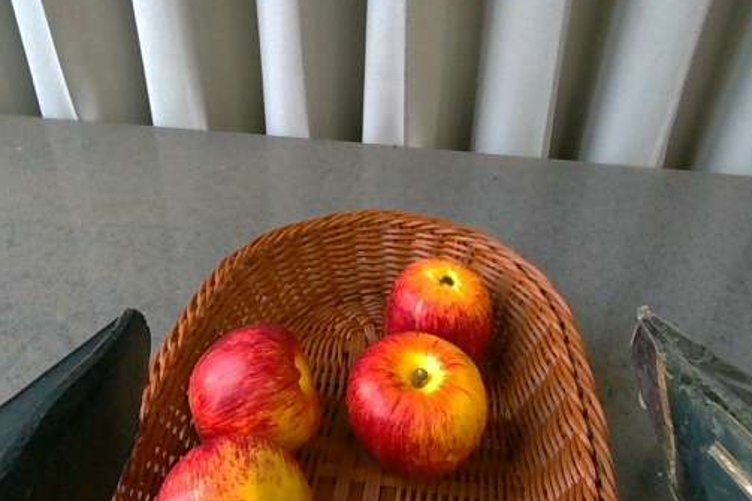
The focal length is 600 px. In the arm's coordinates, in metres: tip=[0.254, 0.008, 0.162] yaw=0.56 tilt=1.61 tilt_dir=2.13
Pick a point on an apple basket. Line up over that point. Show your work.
Apple basket: at (556, 435)
Where the gripper would land: below the image
Gap right in the image ≈ 0.112 m
Gap up in the image ≈ 0.135 m
Image right, in the arm's axes = (cos(yaw), sin(yaw)) = (cos(0.56), sin(0.56)) = (0.847, 0.531)
Image up, in the arm's axes = (-sin(yaw), cos(yaw)) = (-0.531, 0.847)
Move = gap right · image right + gap up · image up = 0.112 · (0.847, 0.531) + 0.135 · (-0.531, 0.847) = (0.023, 0.174) m
Goal = tip + move = (0.254, 0.008) + (0.023, 0.174) = (0.277, 0.182) m
Length of the move = √(0.023² + 0.174²) = 0.176 m
Lined up before the move (within 0.02 m)? 0.176 ≥ 0.02, so no
